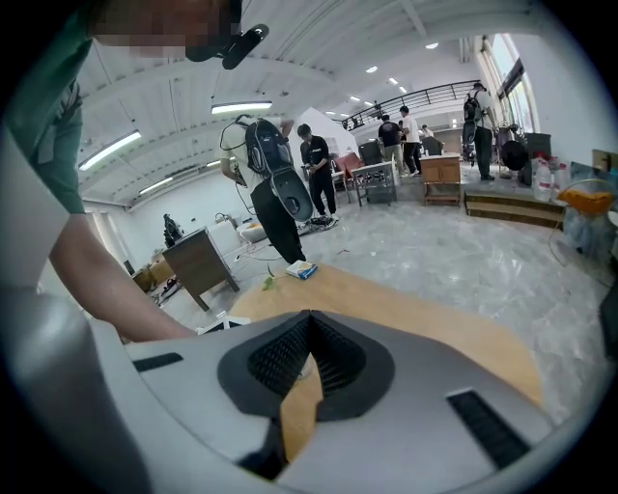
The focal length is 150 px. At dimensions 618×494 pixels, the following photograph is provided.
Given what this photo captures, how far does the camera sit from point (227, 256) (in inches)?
115.56

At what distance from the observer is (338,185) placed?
13.083ft

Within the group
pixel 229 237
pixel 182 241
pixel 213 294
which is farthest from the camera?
pixel 229 237

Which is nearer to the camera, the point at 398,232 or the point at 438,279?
the point at 438,279

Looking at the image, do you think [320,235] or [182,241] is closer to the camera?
[182,241]

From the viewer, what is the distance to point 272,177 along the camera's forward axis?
1.028 m

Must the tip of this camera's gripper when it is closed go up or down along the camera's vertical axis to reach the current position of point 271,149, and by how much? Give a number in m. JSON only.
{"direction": "up", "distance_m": 0.784}

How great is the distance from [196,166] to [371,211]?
5.854 meters

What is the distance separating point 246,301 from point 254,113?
446.3 cm

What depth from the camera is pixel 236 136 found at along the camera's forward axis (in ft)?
3.010

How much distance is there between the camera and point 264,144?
987 mm

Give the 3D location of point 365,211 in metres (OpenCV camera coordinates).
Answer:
(1.065, -0.555, 2.755)

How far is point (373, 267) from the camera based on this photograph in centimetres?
128.3

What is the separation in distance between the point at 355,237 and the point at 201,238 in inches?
72.39

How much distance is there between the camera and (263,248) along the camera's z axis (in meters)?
2.648

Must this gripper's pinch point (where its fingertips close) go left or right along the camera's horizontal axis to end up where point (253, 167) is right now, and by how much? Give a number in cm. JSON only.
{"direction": "left", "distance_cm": 44.1}

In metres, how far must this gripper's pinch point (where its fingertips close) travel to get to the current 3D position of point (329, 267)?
0.558

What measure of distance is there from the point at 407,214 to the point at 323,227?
4.604 feet

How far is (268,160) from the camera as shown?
40.28 inches

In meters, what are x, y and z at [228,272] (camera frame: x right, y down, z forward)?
(-0.956, 0.377, 1.531)

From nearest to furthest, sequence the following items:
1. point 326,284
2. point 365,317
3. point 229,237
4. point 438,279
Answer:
point 365,317, point 326,284, point 438,279, point 229,237

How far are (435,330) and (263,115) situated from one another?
4.966 meters

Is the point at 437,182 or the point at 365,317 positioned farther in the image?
the point at 437,182

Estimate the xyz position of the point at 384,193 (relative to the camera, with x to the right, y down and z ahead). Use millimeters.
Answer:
(1563, -991, 2848)

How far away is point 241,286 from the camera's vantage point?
66.53 inches

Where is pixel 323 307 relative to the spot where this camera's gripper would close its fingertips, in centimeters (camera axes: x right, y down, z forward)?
(4.9, 17.0, 35.0)

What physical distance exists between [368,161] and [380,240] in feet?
8.249
